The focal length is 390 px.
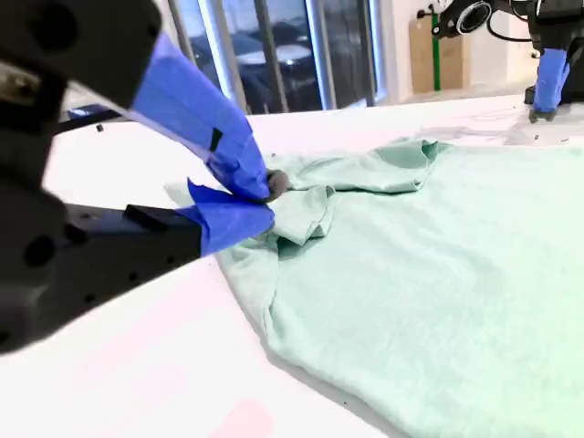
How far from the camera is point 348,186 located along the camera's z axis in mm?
281

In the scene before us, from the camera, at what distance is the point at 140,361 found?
0.165 meters

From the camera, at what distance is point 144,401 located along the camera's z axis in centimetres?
14.5

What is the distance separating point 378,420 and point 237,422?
1.78 inches

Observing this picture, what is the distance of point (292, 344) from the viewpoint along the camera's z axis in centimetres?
15.5

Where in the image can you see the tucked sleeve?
[300,213]

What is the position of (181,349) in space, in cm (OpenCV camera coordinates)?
(-5.5, 6.4, 16.7)

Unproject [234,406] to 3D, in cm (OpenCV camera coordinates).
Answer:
(-2.7, 7.3, 13.6)

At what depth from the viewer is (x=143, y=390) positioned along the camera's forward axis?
0.150 metres

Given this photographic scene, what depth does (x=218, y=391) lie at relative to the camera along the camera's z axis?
0.471ft

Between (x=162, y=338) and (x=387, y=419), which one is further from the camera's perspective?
(x=162, y=338)

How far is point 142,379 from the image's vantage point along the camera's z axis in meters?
0.155

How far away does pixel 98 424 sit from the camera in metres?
0.138

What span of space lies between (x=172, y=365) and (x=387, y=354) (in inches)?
3.37

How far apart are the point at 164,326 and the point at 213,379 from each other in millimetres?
49
